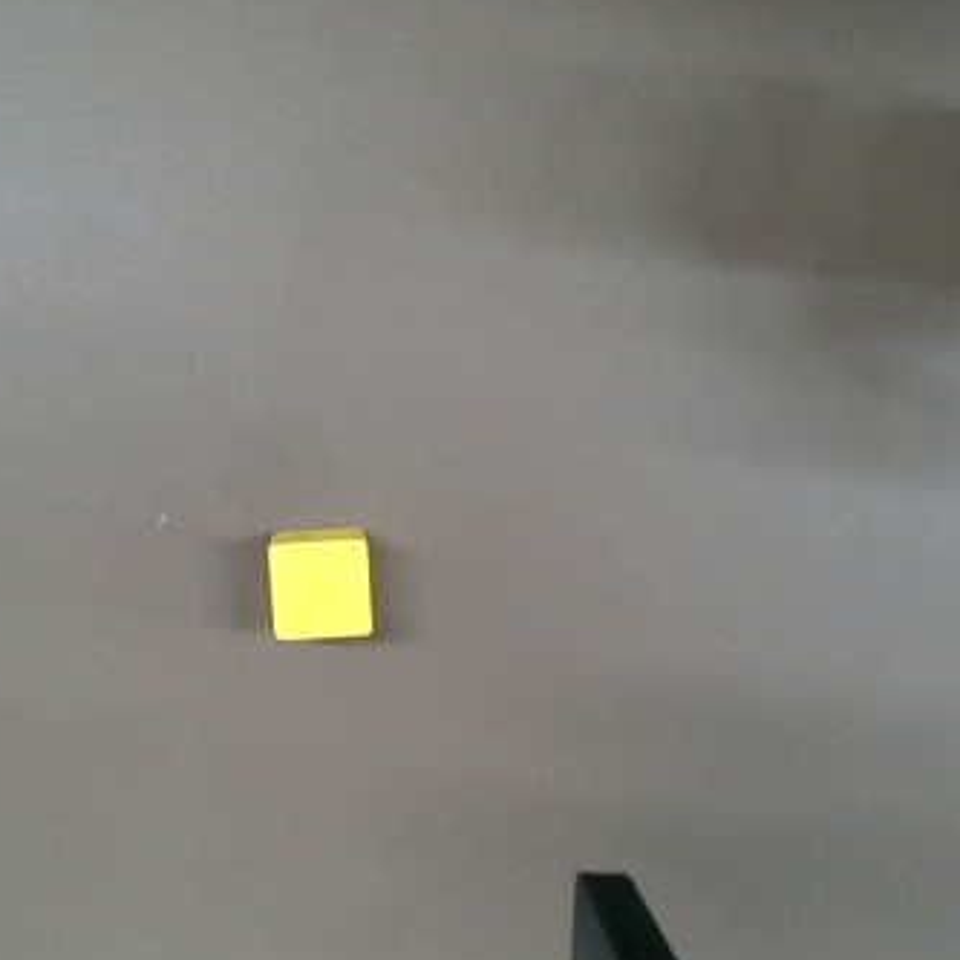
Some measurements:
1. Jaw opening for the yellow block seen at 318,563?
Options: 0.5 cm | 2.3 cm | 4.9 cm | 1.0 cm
4.9 cm
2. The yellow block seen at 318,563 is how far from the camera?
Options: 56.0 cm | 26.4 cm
56.0 cm
